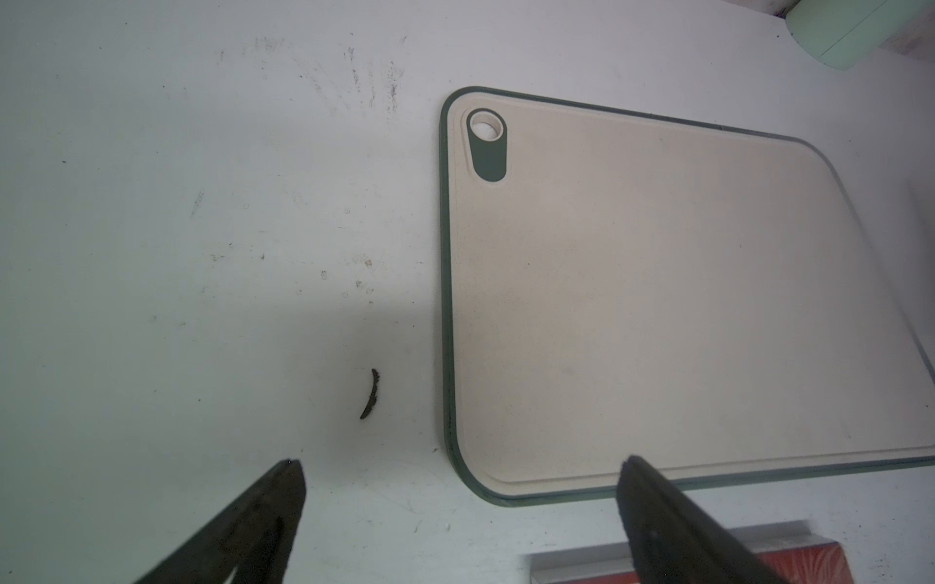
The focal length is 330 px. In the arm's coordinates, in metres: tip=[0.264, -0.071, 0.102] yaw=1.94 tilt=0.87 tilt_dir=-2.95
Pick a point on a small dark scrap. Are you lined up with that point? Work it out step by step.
Small dark scrap: pixel (371, 400)
Going straight down, the gripper lands at: (429, 451)
Error right in the picture ≈ -0.033 m
Error up in the picture ≈ 0.026 m
Picture right, in the arm's axes = (cos(yaw), sin(yaw)) = (cos(1.94), sin(1.94)) = (-0.361, 0.933)
Picture up, in the arm's axes = (-sin(yaw), cos(yaw)) = (-0.933, -0.361)
Move = error right * picture right + error up * picture up = -0.033 * (-0.361, 0.933) + 0.026 * (-0.933, -0.361) = (-0.012, -0.040) m
New position = tip + move = (0.264, -0.071) + (-0.012, -0.040) = (0.252, -0.111) m
Distance to move = sqrt((-0.012)^2 + (-0.040)^2) = 0.042 m
Lined up (within 0.02 m)? 0.042 >= 0.02, so no
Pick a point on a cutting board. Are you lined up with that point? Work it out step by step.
Cutting board: pixel (673, 319)
Going straight down, the gripper lands at: (429, 451)
Error right in the picture ≈ 0.174 m
Error up in the picture ≈ 0.078 m
Picture right, in the arm's axes = (cos(yaw), sin(yaw)) = (cos(1.94), sin(1.94)) = (-0.361, 0.933)
Picture up, in the arm's axes = (-sin(yaw), cos(yaw)) = (-0.933, -0.361)
Move = error right * picture right + error up * picture up = 0.174 * (-0.361, 0.933) + 0.078 * (-0.933, -0.361) = (-0.136, 0.134) m
New position = tip + move = (0.264, -0.071) + (-0.136, 0.134) = (0.128, 0.063) m
Distance to move = sqrt((-0.136)^2 + 0.134^2) = 0.191 m
Lined up (within 0.02 m)? 0.191 >= 0.02, so no
